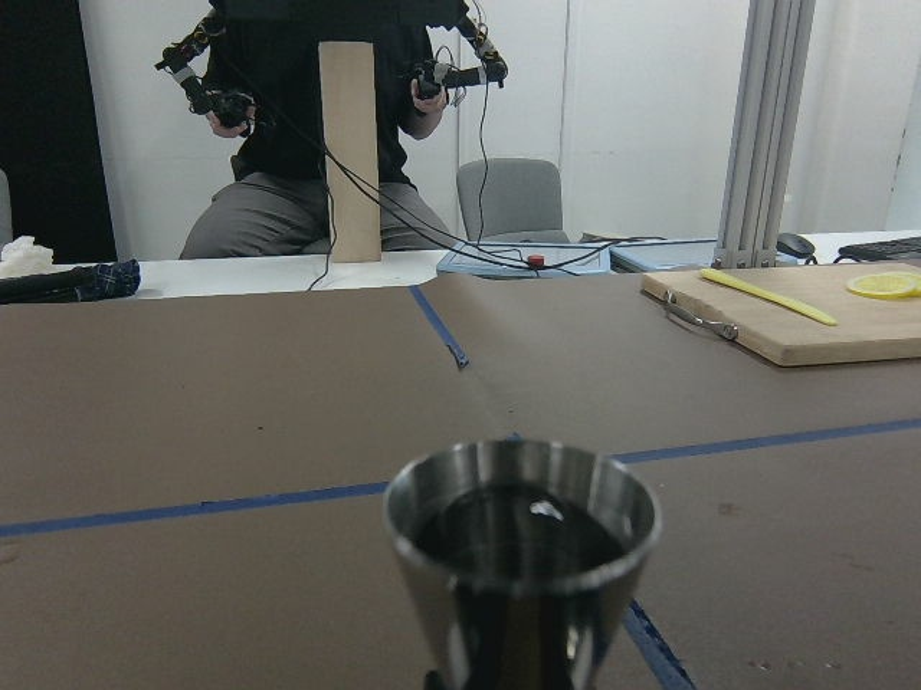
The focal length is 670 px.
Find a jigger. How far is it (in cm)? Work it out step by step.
Position in the image: (525, 539)
Opposite edges: (400, 564), (642, 564)
Size in pixels = 642 − 400 = 242 px
Physical size ≈ 5.8 cm
Depth = focal length × physical size / size in pixels = 670 × 5.8 / 242 = 16.1 cm
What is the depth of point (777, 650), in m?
0.239
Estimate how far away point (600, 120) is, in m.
2.670
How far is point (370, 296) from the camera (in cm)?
68.4
